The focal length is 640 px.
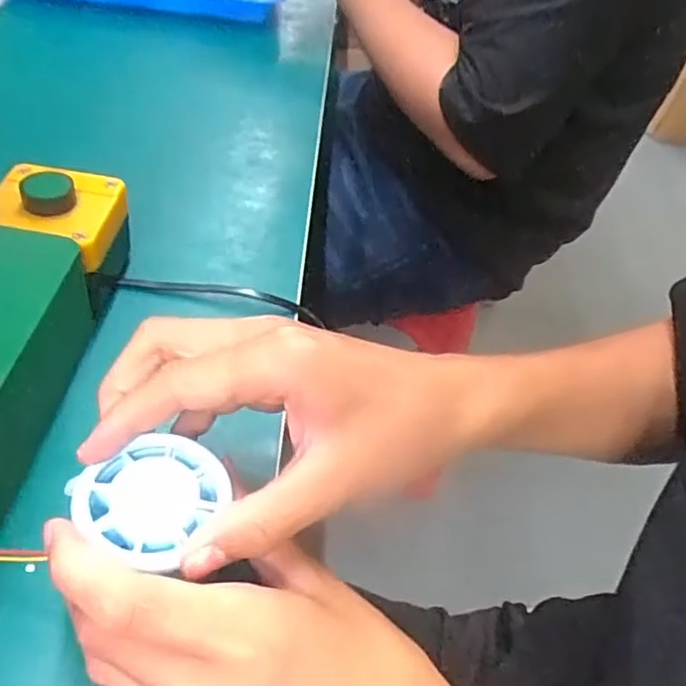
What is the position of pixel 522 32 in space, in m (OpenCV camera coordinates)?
(0.151, -0.262, 0.541)

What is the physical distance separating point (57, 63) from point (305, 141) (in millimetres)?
277

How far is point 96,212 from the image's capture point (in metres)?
0.351

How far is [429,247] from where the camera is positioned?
0.736 metres

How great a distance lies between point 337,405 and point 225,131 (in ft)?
1.282

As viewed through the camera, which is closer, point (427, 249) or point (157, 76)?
point (157, 76)

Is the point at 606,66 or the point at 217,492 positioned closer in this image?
the point at 217,492

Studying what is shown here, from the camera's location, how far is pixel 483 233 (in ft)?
2.417

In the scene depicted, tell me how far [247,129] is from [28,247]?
279 millimetres

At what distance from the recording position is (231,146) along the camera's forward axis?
0.529 metres

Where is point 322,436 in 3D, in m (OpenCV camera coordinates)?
(-0.007, 0.034, 0.236)

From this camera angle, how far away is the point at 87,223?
1.128 ft

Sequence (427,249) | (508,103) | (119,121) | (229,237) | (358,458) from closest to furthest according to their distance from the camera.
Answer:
(358,458), (229,237), (508,103), (119,121), (427,249)

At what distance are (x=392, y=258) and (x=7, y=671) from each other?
0.579 meters

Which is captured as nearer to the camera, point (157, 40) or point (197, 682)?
point (197, 682)

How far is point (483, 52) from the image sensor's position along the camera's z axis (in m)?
0.555

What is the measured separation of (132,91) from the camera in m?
0.643

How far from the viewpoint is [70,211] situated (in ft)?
1.142

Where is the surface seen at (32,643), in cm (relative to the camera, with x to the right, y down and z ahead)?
(-12.1, 11.7, 25.0)

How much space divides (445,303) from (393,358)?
0.598m

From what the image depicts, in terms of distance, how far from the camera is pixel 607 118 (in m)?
0.650

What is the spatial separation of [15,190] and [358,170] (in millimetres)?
485

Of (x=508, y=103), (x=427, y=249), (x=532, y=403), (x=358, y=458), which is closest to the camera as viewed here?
(x=358, y=458)
